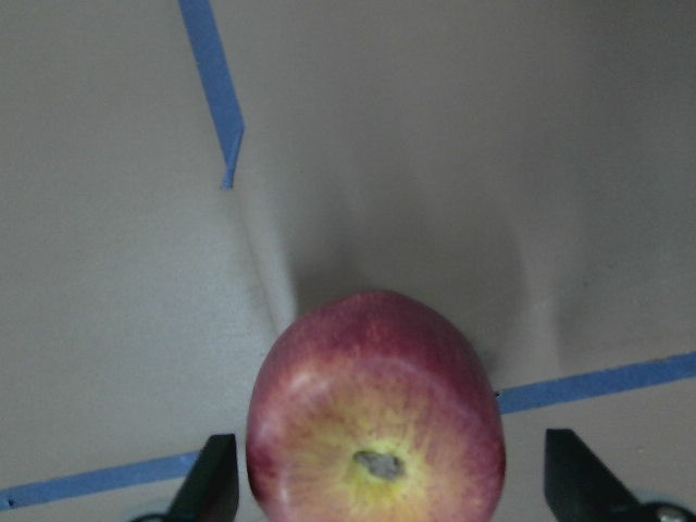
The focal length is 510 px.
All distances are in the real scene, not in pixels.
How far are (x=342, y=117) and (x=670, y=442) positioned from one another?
16.4 centimetres

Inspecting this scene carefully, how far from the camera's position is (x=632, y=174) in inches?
6.34

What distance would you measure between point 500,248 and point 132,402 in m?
0.147

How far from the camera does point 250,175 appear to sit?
0.170m

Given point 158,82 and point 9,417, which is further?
point 9,417

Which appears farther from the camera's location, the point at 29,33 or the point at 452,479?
the point at 29,33

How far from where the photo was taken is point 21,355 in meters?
0.191

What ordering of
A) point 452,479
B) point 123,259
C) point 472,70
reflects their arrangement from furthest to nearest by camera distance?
1. point 123,259
2. point 472,70
3. point 452,479

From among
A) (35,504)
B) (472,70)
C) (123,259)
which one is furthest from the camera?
(35,504)

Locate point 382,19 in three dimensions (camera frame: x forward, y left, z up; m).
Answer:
(0.156, -0.010, 0.075)

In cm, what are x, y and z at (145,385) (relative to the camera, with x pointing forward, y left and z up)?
(19.0, 7.7, -4.6)

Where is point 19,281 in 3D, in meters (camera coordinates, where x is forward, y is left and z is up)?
(0.184, 0.121, -0.007)

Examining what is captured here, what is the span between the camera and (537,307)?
173mm

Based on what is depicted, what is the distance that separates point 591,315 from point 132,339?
0.164 meters

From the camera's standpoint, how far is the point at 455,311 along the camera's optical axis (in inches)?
6.90

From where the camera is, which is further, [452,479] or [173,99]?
[173,99]

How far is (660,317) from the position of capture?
0.561 ft

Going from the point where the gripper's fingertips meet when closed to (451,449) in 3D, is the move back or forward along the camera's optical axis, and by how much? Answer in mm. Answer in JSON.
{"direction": "back", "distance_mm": 38}

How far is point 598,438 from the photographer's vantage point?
18.3 centimetres

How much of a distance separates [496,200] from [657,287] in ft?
0.204

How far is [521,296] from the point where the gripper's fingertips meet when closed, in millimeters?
67

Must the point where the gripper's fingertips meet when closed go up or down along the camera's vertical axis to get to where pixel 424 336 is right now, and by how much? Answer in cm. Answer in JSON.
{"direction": "up", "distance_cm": 3.8}

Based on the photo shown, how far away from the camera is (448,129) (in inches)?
6.37

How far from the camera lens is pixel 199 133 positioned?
16.8 centimetres

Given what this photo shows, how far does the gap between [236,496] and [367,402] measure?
2.14 inches

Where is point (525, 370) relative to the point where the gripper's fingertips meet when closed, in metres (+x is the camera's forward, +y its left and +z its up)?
(0.018, -0.050, 0.020)

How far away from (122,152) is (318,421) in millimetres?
113
